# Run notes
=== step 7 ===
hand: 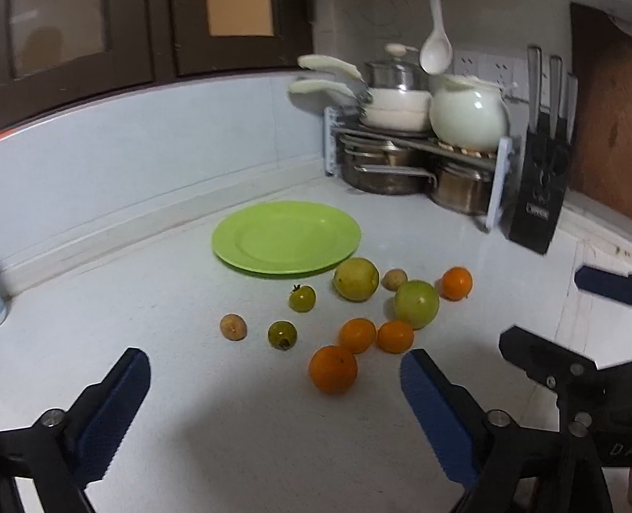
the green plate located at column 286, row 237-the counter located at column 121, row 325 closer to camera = the counter
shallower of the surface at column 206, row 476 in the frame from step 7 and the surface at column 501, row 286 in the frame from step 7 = the surface at column 206, row 476 in the frame from step 7
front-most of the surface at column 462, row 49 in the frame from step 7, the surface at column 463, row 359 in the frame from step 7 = the surface at column 463, row 359 in the frame from step 7
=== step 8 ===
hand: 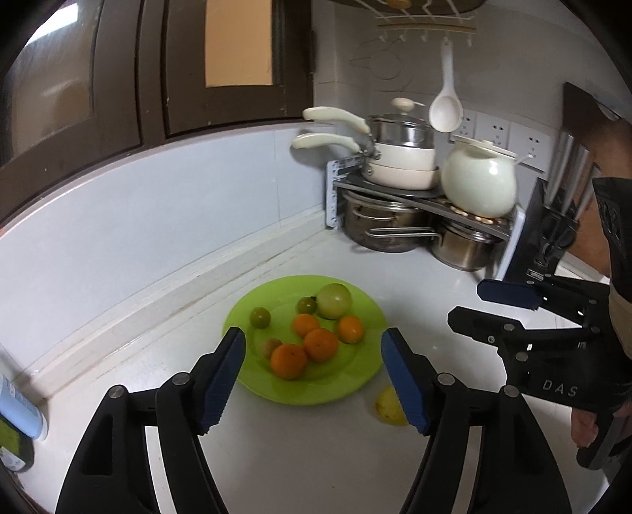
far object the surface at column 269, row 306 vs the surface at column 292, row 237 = the surface at column 292, row 237
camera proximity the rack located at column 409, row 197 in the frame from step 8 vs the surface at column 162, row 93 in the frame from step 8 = the surface at column 162, row 93 in the frame from step 8
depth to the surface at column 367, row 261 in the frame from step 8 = 18.8 in
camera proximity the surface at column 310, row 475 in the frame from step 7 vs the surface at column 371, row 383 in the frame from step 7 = the surface at column 310, row 475 in the frame from step 7
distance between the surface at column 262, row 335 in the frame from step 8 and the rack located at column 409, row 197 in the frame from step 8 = 13.7 in
